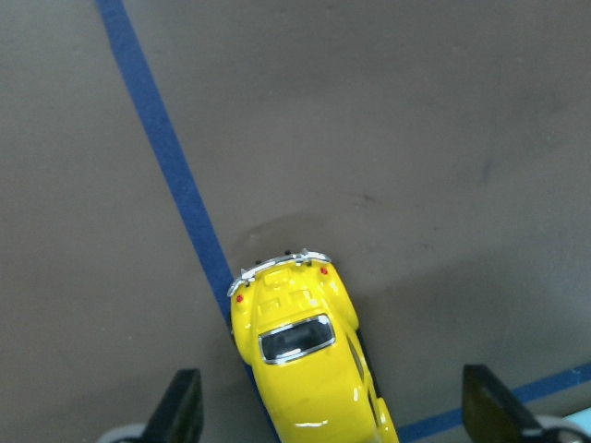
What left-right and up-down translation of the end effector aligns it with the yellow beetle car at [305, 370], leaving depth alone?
0.9 cm left; 1.1 cm up
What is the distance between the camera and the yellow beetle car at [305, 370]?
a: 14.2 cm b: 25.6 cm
a
